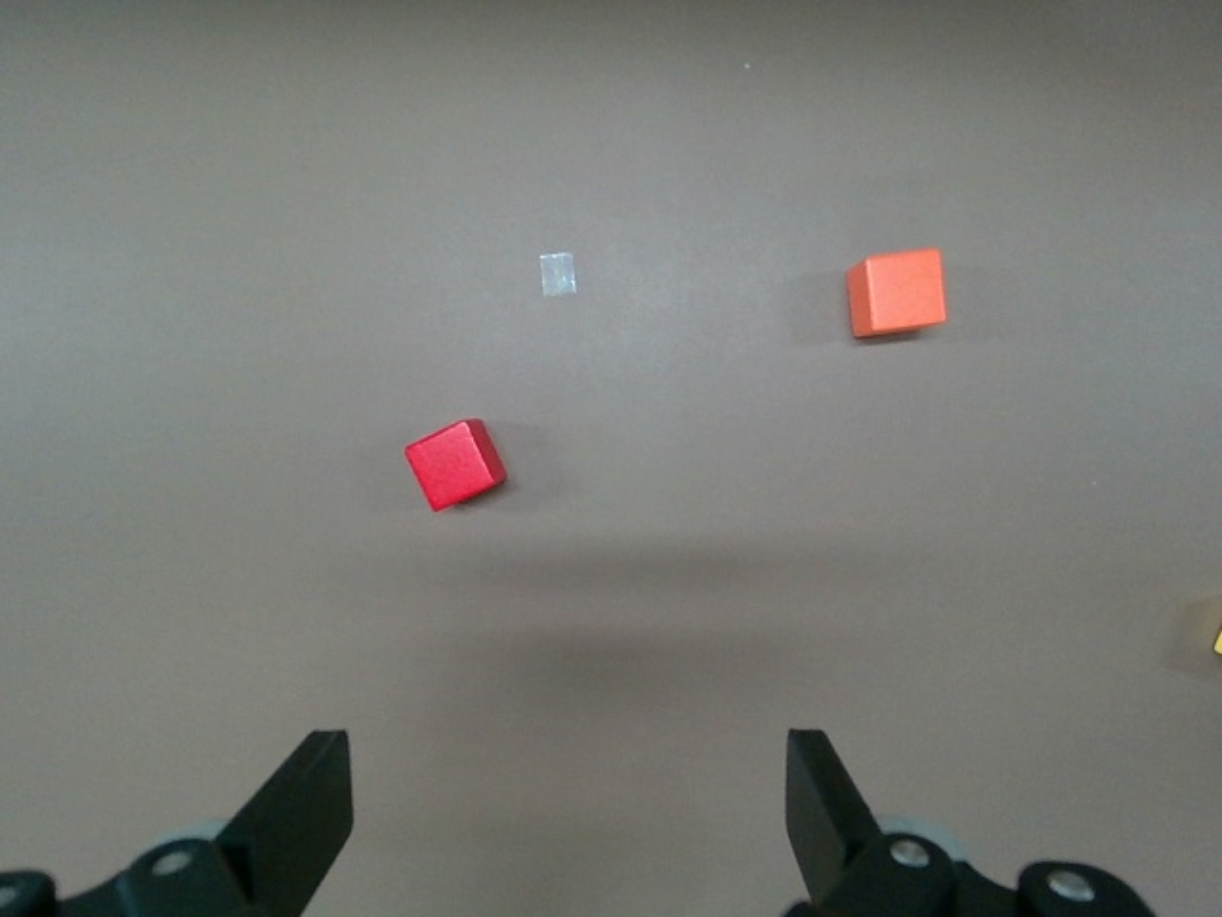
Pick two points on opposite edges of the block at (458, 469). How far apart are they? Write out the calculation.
Real size ≈ 4.9 cm
Edge pixels: (440, 429), (470, 495)
Size in the image = sqrt((470 - 440)^2 + (495 - 429)^2) = 72 px
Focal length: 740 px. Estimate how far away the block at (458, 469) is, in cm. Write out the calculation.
Distance from the camera = focal length * real size / size in the image = 740 * 4.9 / 72 = 50.4 cm
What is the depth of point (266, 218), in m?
0.544
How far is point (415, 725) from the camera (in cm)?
57.0
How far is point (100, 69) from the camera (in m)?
0.540
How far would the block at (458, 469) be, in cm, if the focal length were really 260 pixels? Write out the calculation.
Distance from the camera = focal length * real size / size in the image = 260 * 4.9 / 72 = 17.7 cm
